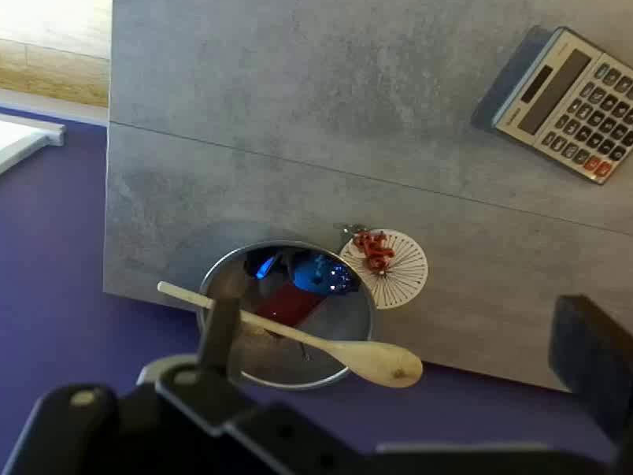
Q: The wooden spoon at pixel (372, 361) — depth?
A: 64.4 centimeters
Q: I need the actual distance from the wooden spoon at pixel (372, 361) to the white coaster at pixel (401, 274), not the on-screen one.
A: 10.5 centimeters
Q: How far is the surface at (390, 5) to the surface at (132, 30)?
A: 24.9 centimeters
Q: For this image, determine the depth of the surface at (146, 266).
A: 69.2 centimeters
